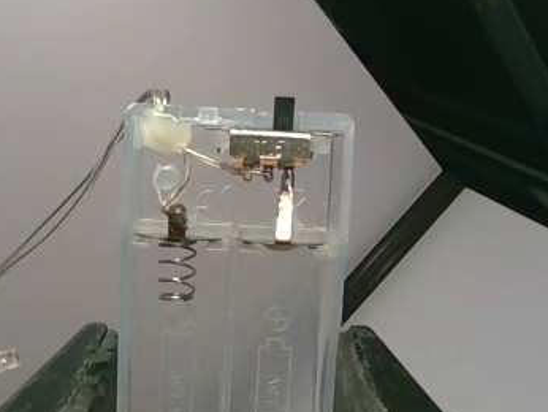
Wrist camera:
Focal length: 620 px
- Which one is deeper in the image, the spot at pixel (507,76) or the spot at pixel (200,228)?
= spot at pixel (507,76)
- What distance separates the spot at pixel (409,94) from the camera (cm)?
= 369.5
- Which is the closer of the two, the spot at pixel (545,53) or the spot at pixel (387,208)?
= spot at pixel (387,208)
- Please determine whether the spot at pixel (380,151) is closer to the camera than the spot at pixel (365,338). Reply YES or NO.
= NO.
